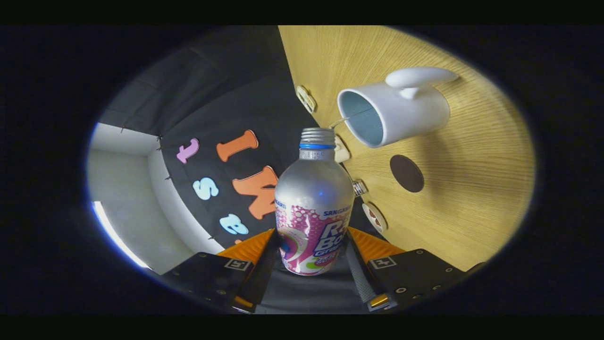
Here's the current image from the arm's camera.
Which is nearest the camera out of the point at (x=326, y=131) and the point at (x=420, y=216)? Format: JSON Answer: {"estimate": "point at (x=326, y=131)"}
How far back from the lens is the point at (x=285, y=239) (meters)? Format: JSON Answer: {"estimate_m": 0.117}
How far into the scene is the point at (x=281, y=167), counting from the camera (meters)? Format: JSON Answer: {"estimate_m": 0.904}
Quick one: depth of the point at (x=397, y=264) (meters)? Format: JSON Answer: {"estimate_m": 0.065}
